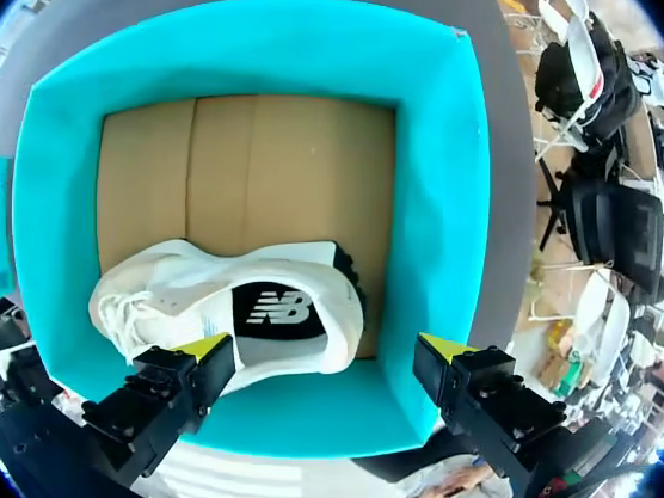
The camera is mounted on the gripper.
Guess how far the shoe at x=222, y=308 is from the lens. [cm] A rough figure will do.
15 centimetres
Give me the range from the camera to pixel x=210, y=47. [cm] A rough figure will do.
12 centimetres
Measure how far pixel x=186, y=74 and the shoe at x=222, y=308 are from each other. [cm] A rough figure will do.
20 centimetres
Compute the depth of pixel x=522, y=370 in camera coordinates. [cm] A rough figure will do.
133 centimetres
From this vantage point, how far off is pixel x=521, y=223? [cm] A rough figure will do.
28 centimetres
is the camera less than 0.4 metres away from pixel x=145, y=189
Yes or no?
yes
